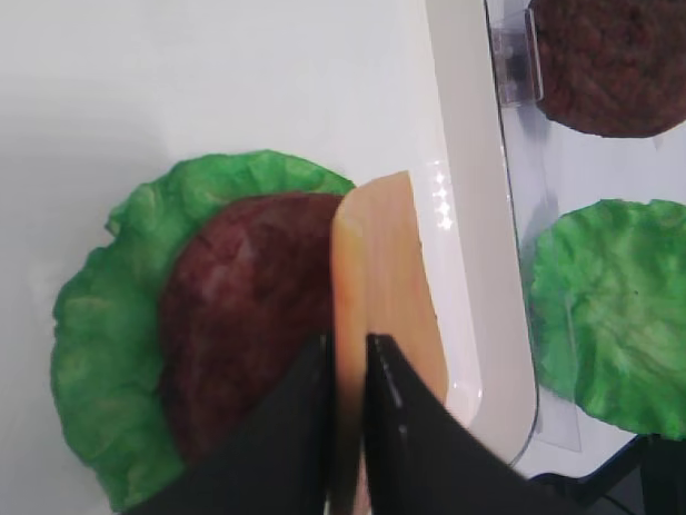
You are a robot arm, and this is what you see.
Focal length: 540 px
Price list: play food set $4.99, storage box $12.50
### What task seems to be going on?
Putting together a burger

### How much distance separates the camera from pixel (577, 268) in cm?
around 27.8 cm

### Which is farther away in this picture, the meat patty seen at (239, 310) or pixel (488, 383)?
pixel (488, 383)

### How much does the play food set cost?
$4.99

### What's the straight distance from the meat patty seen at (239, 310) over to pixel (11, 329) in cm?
around 6.4 cm

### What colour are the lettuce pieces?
Green

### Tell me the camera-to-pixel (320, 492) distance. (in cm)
around 9.7 cm

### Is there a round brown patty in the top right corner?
Yes

